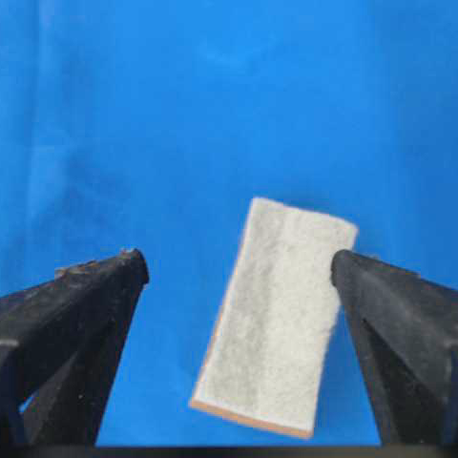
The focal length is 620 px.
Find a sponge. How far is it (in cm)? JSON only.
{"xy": [277, 316], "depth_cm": 30.1}
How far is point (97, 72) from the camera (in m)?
0.38
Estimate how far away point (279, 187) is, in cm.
35.6
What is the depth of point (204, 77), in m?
0.38
